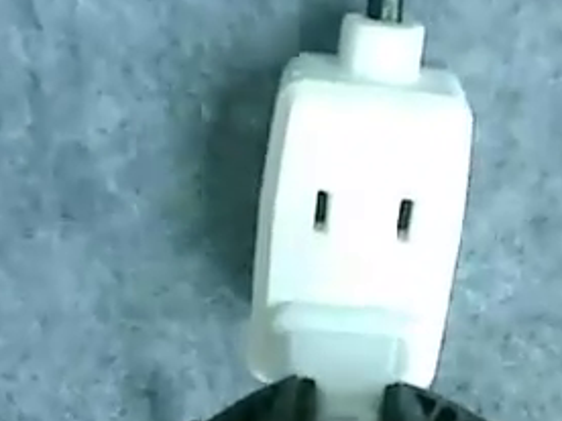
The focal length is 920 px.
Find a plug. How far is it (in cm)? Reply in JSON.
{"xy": [371, 127], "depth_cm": 12.2}
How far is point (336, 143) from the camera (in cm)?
12.1
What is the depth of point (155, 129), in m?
0.14
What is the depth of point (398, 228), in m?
0.12
